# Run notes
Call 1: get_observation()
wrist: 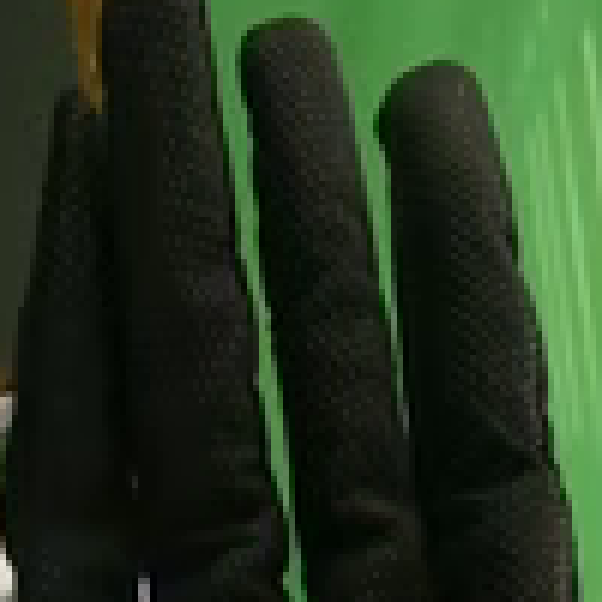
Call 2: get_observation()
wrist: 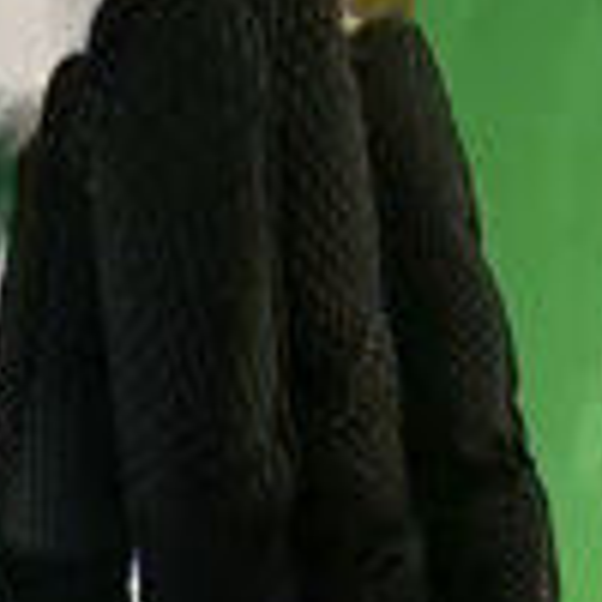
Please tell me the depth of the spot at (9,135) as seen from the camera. 0.18 m
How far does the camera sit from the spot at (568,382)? 1.27 m
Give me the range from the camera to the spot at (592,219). 1.24 m
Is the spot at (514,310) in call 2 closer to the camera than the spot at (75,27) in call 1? No
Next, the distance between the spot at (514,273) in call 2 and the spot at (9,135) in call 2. 1.21 m
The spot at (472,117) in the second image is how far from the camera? 1.31 m
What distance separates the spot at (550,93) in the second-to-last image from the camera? 1.24 m
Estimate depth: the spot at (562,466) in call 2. 1.28 m
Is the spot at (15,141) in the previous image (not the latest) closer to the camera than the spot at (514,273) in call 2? Yes
